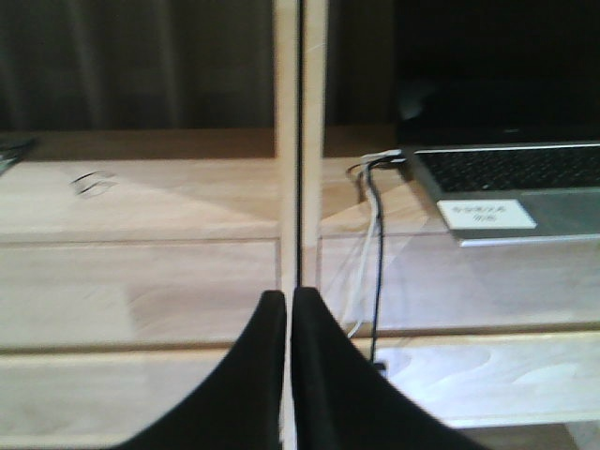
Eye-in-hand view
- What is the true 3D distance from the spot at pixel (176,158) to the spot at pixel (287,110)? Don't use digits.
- Two hundred fifty-seven millimetres.
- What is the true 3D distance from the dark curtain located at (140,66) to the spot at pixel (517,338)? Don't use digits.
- Six hundred seventy-five millimetres.
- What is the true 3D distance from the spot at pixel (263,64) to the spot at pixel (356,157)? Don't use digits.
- Two hundred sixty-five millimetres.
